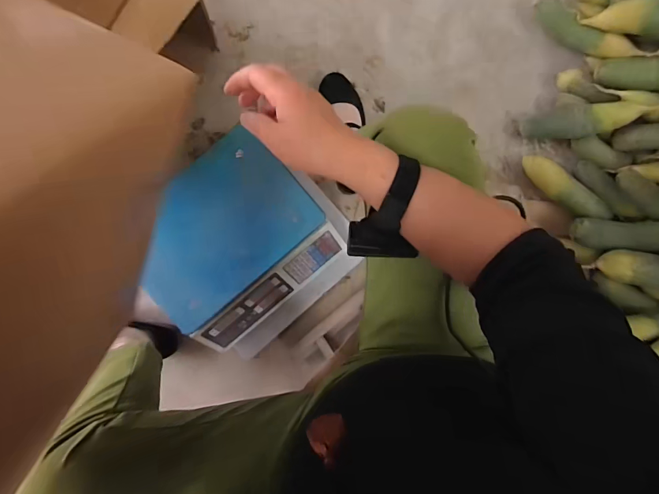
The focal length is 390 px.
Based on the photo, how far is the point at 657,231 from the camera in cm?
75.2

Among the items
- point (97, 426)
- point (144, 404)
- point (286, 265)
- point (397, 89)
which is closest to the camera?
point (97, 426)

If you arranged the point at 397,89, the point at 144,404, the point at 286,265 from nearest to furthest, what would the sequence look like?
the point at 144,404, the point at 286,265, the point at 397,89

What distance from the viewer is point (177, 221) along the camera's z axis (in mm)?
689

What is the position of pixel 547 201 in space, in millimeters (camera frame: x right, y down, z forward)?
(476, -99, 850)

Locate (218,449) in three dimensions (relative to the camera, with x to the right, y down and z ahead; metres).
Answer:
(-0.129, 0.236, 0.452)

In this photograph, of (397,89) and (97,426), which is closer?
(97,426)

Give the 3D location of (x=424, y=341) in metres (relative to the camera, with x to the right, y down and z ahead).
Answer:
(0.115, 0.114, 0.470)

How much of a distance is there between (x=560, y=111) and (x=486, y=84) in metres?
0.16

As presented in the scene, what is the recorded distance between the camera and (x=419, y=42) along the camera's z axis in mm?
816

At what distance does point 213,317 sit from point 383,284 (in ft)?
1.25

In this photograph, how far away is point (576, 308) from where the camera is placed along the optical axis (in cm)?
29.7

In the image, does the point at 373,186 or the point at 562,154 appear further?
the point at 562,154

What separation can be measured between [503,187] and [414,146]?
0.57 metres

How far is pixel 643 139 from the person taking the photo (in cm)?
78.9

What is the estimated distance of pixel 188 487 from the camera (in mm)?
419

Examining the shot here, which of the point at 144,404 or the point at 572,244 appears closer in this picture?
the point at 144,404

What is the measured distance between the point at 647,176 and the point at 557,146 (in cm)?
18.3

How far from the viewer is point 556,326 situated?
31.3cm

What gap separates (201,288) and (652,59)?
3.113 feet

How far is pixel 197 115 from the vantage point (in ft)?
2.74

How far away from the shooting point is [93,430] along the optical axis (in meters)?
0.43

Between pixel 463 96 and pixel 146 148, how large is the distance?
0.70 meters
